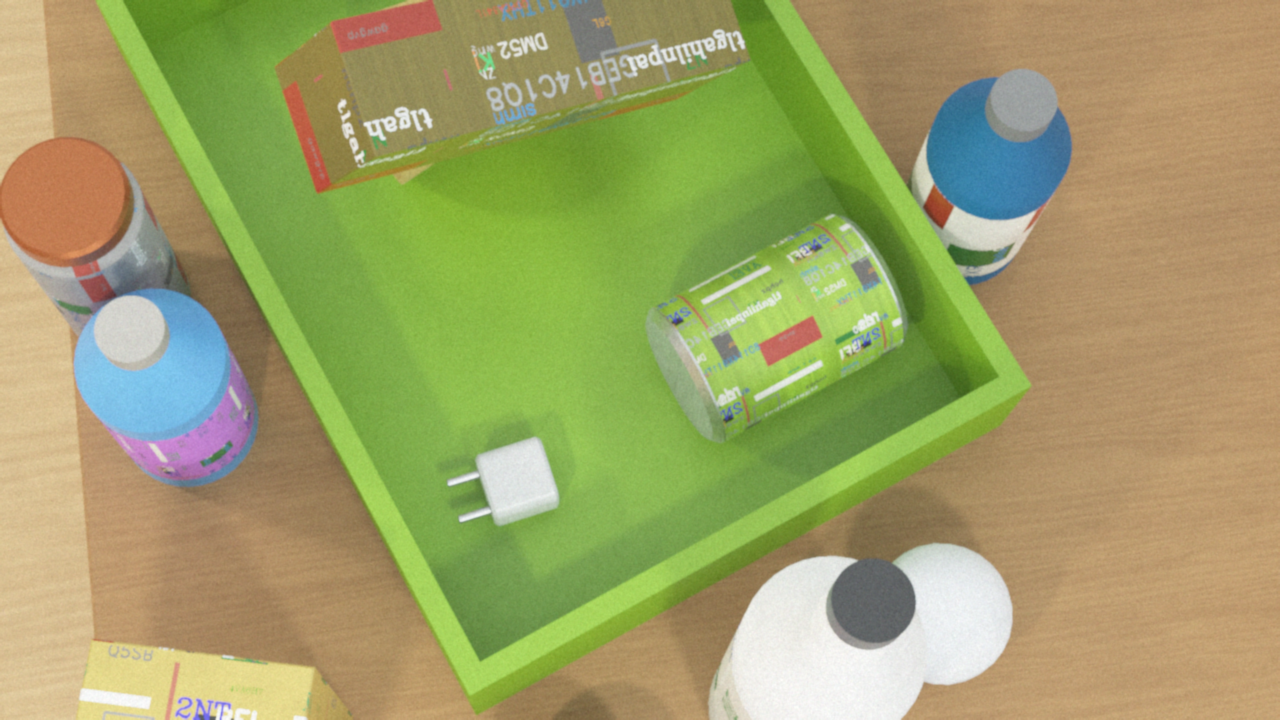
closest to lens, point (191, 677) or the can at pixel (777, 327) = point (191, 677)
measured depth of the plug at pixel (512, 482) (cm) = 103.0
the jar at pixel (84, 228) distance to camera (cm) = 92.8
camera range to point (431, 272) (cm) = 108.6
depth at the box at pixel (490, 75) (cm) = 94.7
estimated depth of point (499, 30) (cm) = 95.4
